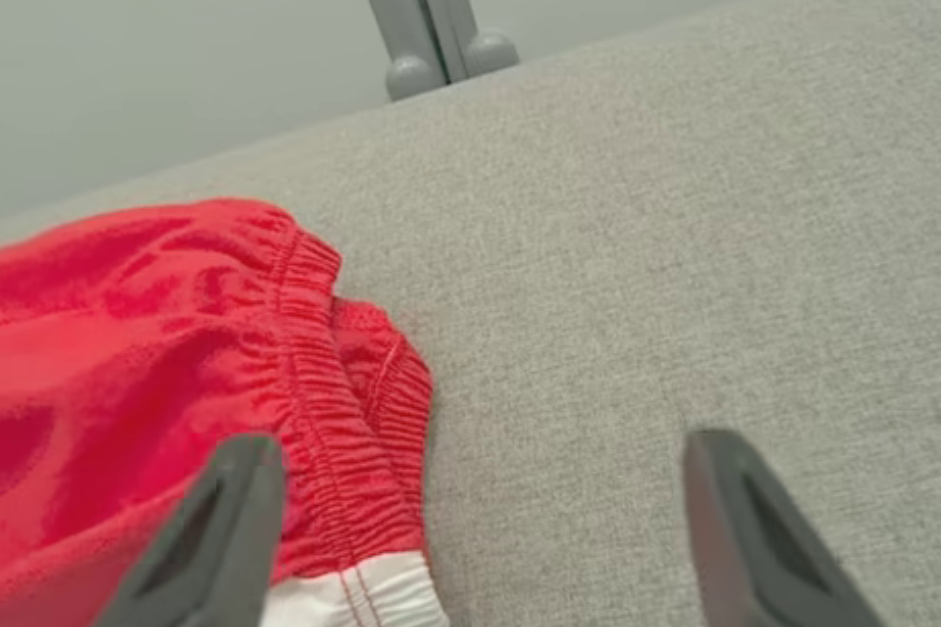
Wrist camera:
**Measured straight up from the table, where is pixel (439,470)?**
About 0.000 m

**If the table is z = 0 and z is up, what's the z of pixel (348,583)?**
About 0.036 m

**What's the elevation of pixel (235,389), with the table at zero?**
About 0.054 m

